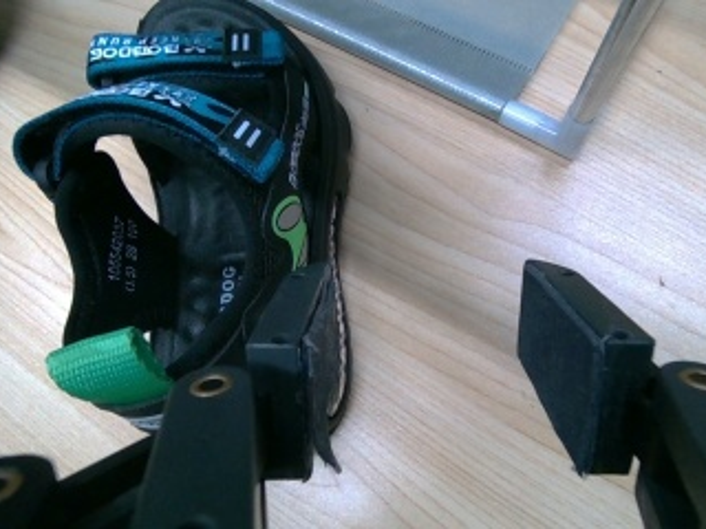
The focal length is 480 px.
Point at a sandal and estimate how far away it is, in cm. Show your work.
Location: (206, 42)
Endpoints: (60, 232), (336, 232)
Span in pixels = 336 - 60 = 276 px
Real span: about 8.9 cm
Distance from the camera = focal length * real span / span in pixels = 480 * 8.9 / 276 = 15.5 cm
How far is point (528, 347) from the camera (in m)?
0.102
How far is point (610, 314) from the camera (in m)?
0.078
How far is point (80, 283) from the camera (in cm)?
13.6
